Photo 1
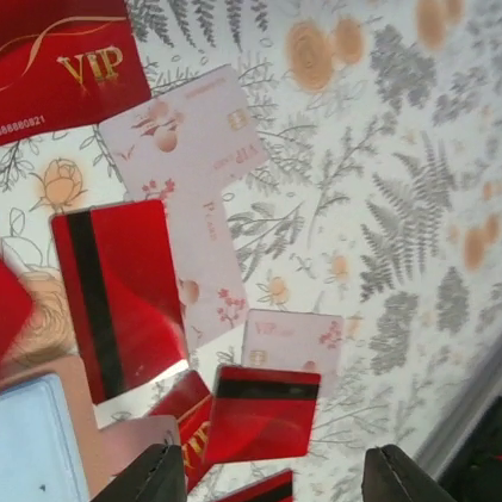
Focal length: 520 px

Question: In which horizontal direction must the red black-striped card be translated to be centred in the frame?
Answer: right

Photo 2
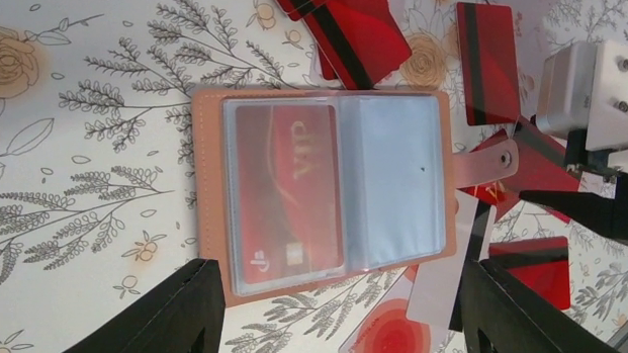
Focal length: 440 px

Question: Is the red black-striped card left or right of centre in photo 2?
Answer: right

